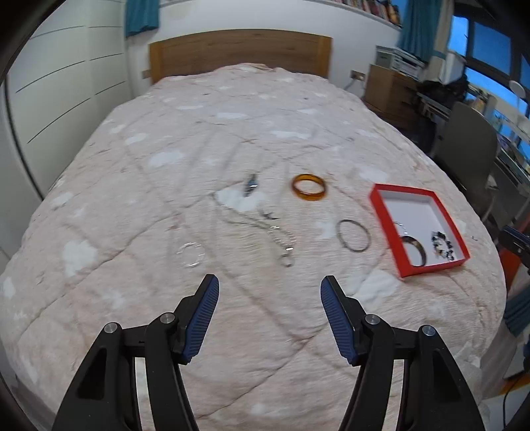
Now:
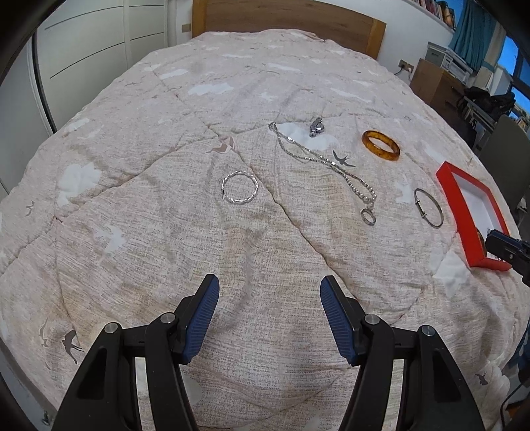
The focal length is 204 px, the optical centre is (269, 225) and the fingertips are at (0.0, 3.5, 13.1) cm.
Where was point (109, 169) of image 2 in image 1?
[101, 248]
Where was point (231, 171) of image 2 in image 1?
[184, 244]
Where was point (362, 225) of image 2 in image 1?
[278, 269]
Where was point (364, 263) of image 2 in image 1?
[278, 297]
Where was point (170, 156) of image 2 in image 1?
[142, 236]
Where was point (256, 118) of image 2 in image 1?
[200, 189]
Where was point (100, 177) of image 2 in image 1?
[96, 254]
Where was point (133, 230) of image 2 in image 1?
[128, 292]
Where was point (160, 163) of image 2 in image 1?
[136, 243]
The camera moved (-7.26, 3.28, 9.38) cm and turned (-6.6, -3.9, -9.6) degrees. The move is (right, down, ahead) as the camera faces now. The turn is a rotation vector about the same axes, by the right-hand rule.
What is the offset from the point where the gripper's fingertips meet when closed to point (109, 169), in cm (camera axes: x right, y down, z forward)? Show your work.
In image 1: (101, 248)
Lens distortion: too large to triangulate
Depth by eye ≈ 20.5 cm
Right of the camera ≈ -21.5 cm
Down from the camera ≈ -7.6 cm
From the fingertips = (right, down, depth) - fingertips = (-21.5, -7.6, 20.5) - (0.0, 3.5, 13.1) = (-21.5, -11.1, 7.4) cm
Is that point where the fingertips would close? no
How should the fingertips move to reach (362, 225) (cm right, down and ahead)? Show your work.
In image 1: (278, 269)
Lens distortion: too large to triangulate
Depth by eye ≈ 20.3 cm
Right of the camera ≈ 10.1 cm
Down from the camera ≈ 0.0 cm
From the fingertips = (right, down, depth) - fingertips = (10.1, 0.0, 20.3) - (0.0, 3.5, 13.1) = (10.1, -3.5, 7.2) cm
Is that point where the fingertips would close? no
